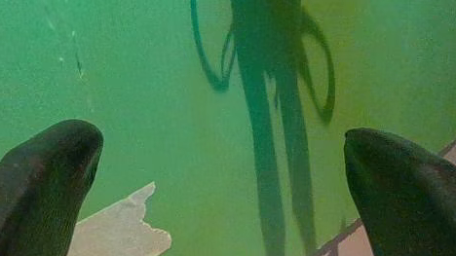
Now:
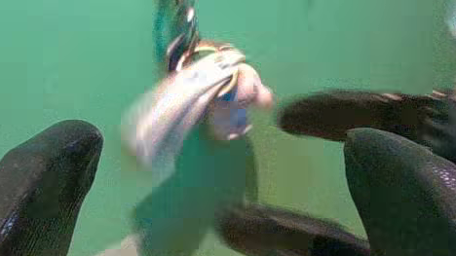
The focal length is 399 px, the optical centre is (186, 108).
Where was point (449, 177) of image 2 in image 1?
on the gripper
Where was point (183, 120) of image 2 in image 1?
moved
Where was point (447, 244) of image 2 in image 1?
on the gripper
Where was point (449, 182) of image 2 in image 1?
on the gripper
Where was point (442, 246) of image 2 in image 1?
on the gripper
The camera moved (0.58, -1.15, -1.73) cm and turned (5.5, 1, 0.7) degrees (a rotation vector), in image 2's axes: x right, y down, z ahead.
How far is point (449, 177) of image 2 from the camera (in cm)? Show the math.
Same point in image 1: it moves with the camera, so can't triangulate
Depth ≈ 6.9 cm
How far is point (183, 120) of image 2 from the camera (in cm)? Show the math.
Same point in image 1: it moved, so can't triangulate
Depth ≈ 16.4 cm
